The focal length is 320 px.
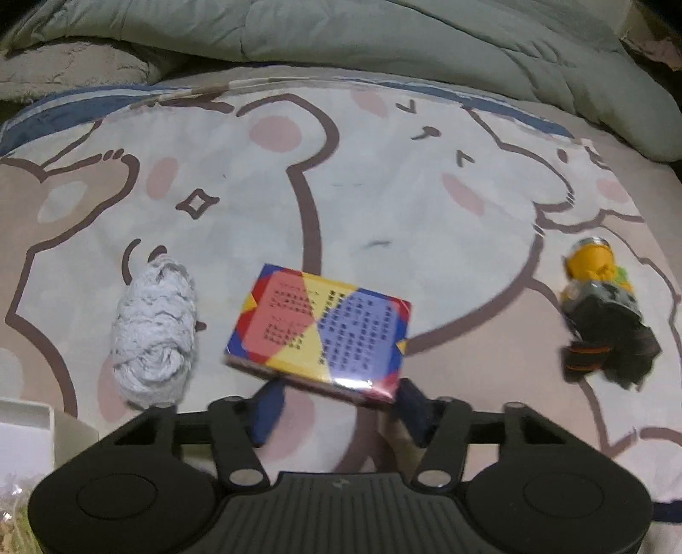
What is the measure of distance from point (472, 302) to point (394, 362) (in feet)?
0.261

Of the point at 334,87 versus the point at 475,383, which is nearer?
the point at 475,383

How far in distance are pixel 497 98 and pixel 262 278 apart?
0.538 metres

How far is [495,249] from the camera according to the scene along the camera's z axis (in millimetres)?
227

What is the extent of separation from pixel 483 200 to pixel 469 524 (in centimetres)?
26.9

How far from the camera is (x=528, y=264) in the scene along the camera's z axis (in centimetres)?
22.7

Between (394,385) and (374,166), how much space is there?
0.178 m

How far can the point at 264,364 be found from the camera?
0.502 ft

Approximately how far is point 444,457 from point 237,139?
276mm

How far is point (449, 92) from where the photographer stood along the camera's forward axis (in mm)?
351

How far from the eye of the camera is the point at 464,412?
0.322ft

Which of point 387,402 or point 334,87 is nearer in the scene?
point 387,402

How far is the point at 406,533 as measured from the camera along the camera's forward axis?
0.143 feet

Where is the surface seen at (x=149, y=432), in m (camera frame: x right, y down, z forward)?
(-0.060, 0.038, 0.082)

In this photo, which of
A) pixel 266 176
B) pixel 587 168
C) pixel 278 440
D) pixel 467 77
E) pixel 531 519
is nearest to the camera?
pixel 531 519

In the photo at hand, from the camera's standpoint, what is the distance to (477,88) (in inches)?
16.86

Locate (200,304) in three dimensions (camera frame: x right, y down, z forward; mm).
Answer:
(-85, -5, 181)

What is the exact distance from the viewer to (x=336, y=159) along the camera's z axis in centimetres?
23.9

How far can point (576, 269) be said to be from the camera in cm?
22.5

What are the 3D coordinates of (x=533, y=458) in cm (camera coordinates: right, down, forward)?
(4.4, 3.3, 5.8)

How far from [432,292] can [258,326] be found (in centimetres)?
11.0

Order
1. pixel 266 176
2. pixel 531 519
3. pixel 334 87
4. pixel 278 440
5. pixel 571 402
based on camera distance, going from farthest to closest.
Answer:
pixel 334 87, pixel 266 176, pixel 571 402, pixel 278 440, pixel 531 519

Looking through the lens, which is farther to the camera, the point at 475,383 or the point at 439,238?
the point at 439,238
